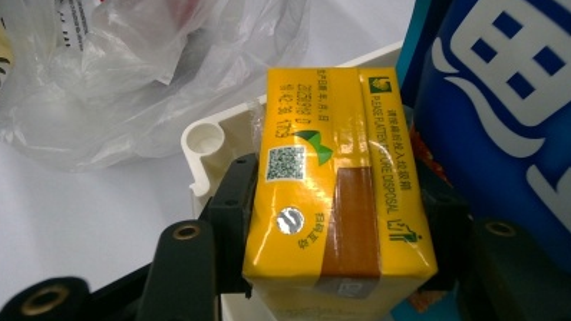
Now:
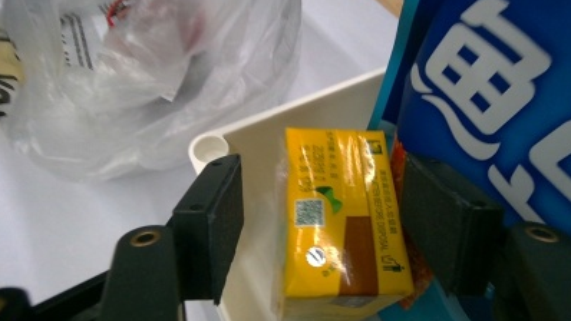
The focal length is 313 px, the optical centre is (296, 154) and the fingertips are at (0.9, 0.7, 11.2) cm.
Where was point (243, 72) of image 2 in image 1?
[242, 50]
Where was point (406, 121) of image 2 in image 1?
[425, 106]
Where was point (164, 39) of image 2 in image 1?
[151, 17]
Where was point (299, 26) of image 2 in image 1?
out of view
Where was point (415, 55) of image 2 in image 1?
[438, 26]
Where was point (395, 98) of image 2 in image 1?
[413, 76]
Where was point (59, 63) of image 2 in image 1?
[50, 44]
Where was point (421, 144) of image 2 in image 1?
[442, 135]
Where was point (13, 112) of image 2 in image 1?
[1, 98]
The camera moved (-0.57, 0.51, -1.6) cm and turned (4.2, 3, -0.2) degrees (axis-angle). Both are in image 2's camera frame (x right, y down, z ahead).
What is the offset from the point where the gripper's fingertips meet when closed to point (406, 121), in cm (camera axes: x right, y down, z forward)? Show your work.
Match in image 1: (425, 106)
Lens distortion: small
Without the rotation = (425, 106) rotated by (-4.2, -3, 0.2) degrees = (405, 130)
Disparity in y = 130 − 121 = 9 px, too small to triangulate
Depth by eye ≈ 12.3 cm
Right of the camera = (x − centre x) × depth / focal length = (406 − 296) × 12.3 / 313 = 4.3 cm
Down from the camera = (y − centre y) × depth / focal length = (121 − 154) × 12.3 / 313 = -1.3 cm
Offset = (right, down, depth) − fingertips = (4.3, -1.3, 12.3) − (0.9, 0.7, 11.2) = (3.4, -2.0, 1.1) cm
If I closed now, would that point be between the fingertips? no
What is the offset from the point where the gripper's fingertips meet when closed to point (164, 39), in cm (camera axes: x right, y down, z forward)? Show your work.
Match in image 1: (151, 17)
Lens distortion: small
Without the rotation = (151, 17) rotated by (-4.2, -3, 0.2) degrees = (136, 40)
Disparity in x = 136 − 164 = -28 px
Pixels from centre = 136 − 296 = -160 px
Depth = (focal length × move right − pixels from centre × move ahead) / disparity = (313 × (-0.57) − (-160) × (-1.6)) / (-28) = (-178.41 − 256) / (-28) = -434.41 / (-28) = 15.5 cm
Right of the camera = (x − centre x) × depth / focal length = (164 − 296) × 15.5 / 313 = -6.5 cm
Down from the camera = (y − centre y) × depth / focal length = (39 − 154) × 15.5 / 313 = -5.7 cm
Offset = (right, down, depth) − fingertips = (-6.5, -5.7, 15.5) − (0.9, 0.7, 11.2) = (-7.4, -6.4, 4.3) cm
If I closed now, would that point be between the fingertips? no
